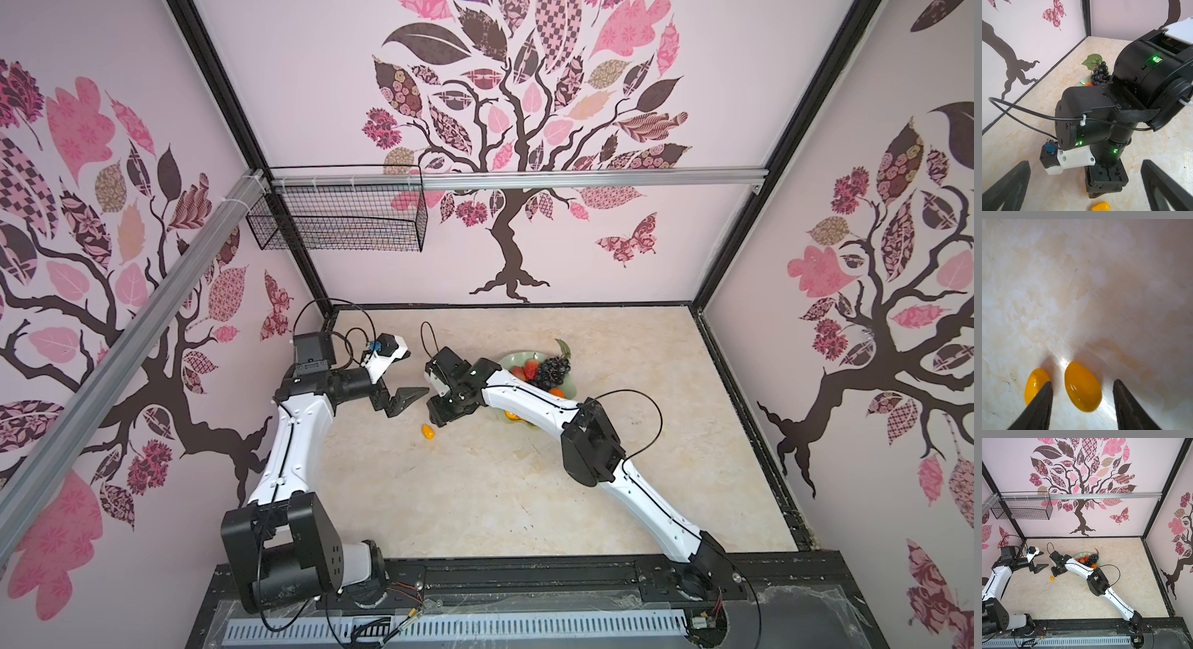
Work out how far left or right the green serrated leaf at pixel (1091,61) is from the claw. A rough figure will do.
34 millimeters right
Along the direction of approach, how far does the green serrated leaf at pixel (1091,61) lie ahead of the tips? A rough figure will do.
392 millimeters
